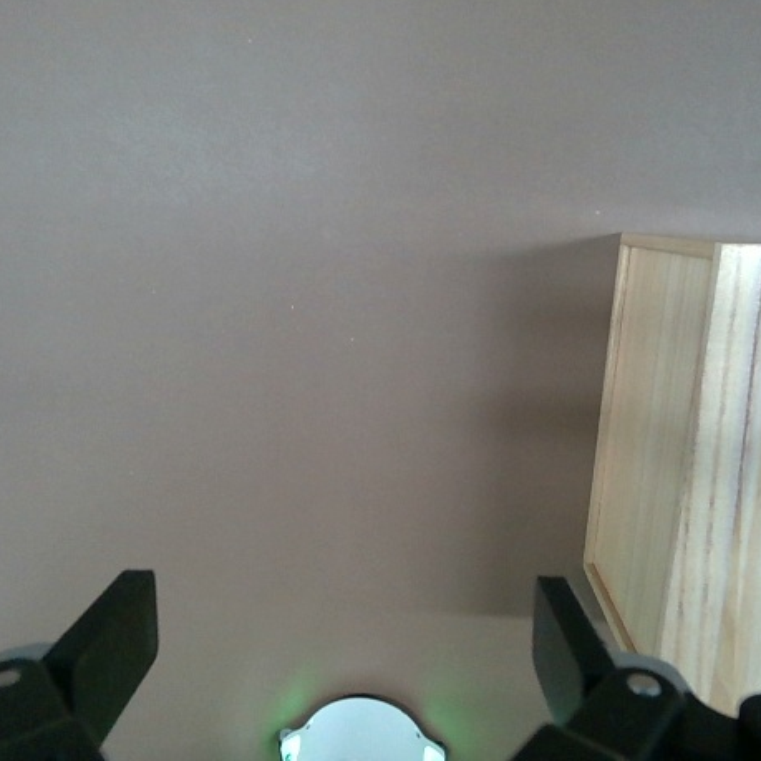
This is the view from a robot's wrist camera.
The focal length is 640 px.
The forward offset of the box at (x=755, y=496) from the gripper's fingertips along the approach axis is 10.3 inches.
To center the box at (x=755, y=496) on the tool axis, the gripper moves 10.1 inches right and 1.8 inches down.
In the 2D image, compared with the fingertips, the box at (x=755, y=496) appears higher.
